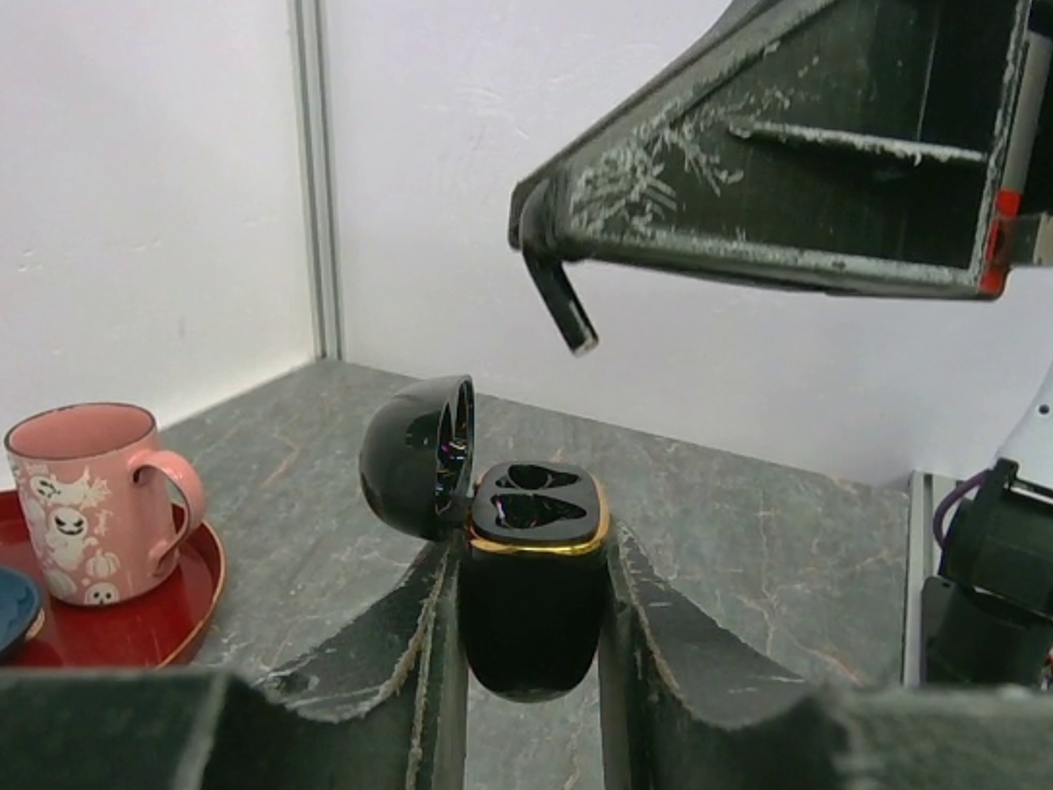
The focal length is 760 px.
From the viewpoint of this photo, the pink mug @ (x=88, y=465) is forty-six centimetres away.
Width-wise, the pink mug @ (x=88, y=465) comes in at eleven centimetres.
